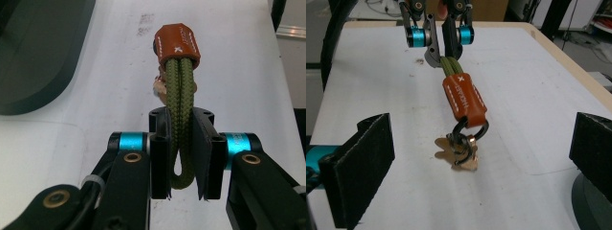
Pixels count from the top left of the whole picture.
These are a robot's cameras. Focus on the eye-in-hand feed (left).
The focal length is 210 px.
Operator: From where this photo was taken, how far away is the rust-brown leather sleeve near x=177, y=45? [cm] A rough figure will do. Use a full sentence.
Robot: In this image, the depth of the rust-brown leather sleeve near x=177, y=45 is roughly 10 cm.
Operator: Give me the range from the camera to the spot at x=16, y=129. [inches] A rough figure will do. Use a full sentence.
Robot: The spot at x=16, y=129 appears at a camera distance of 11 in.
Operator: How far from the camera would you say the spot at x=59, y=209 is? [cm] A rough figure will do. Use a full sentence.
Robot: The spot at x=59, y=209 has a depth from the camera of 5 cm.
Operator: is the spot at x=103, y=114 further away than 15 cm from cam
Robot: Yes
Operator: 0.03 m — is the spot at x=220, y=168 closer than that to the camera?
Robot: No
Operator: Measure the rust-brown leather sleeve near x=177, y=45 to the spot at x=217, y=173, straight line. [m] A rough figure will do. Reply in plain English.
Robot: Straight-line distance, the rust-brown leather sleeve near x=177, y=45 to the spot at x=217, y=173: 0.06 m.
